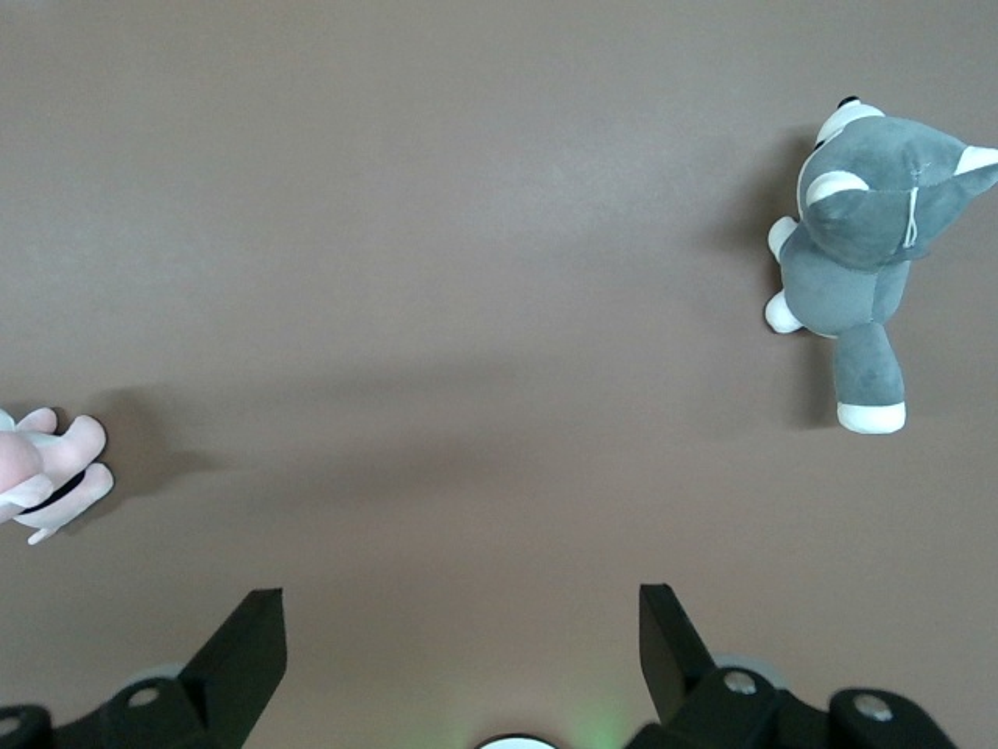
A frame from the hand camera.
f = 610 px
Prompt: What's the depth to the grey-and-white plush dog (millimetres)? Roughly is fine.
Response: Close to 435 mm.

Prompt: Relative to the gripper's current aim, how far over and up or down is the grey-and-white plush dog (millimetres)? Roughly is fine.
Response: Move 291 mm right and 170 mm up to align with the grey-and-white plush dog.

